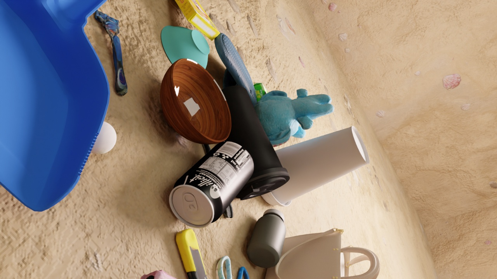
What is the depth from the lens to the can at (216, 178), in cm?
54.8
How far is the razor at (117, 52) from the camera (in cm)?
52.9
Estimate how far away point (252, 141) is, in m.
0.64
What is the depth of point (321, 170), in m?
0.69
